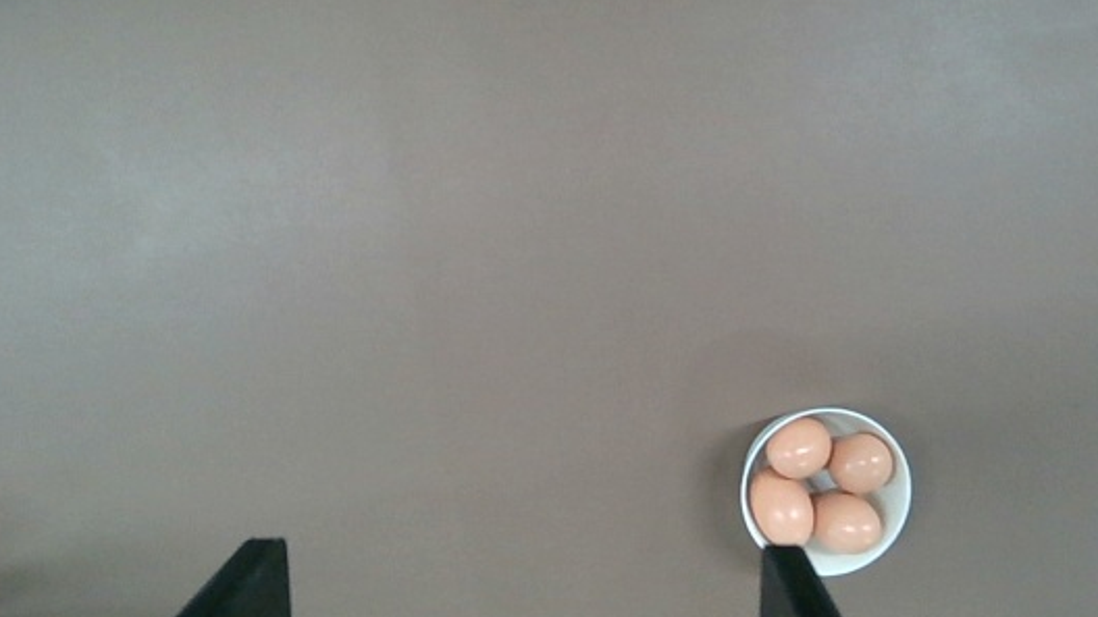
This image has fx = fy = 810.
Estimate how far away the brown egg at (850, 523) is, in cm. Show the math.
Real span ~ 4.4 cm
Opposite edges: (816, 523), (880, 523)
Span in pixels = 880 - 816 = 64 px
Depth = focal length * real span / span in pixels = 810 * 4.4 / 64 = 55.7 cm
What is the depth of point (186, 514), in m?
0.59
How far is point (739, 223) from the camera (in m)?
0.59
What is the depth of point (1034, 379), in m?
0.60
